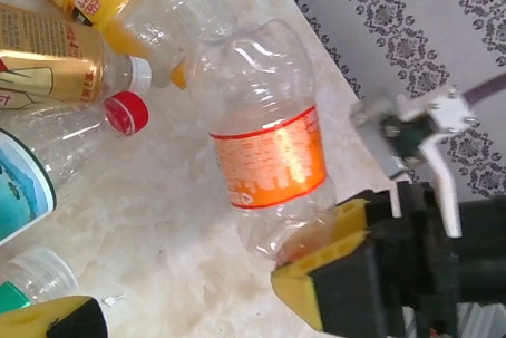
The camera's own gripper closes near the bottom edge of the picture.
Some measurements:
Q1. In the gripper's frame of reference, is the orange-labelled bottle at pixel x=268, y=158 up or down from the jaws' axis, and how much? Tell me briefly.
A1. Move the gripper 0.8 inches down.

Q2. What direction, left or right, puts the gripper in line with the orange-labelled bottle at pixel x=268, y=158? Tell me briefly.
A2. That's left.

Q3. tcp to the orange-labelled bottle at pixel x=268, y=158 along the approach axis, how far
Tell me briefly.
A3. Roughly 4.9 inches.

